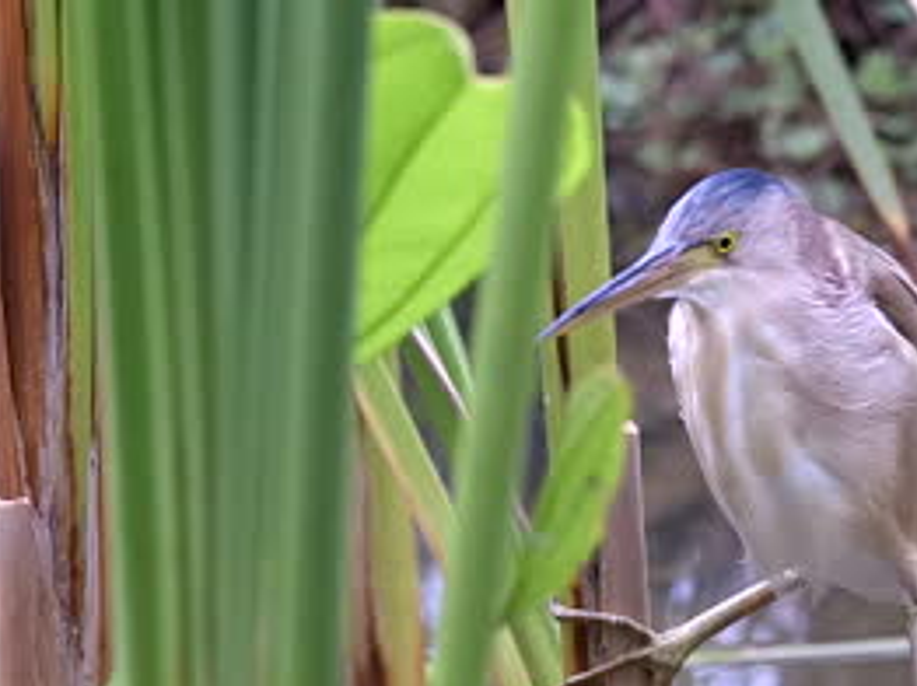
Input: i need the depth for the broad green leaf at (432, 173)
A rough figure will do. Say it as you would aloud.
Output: ninety-six centimetres
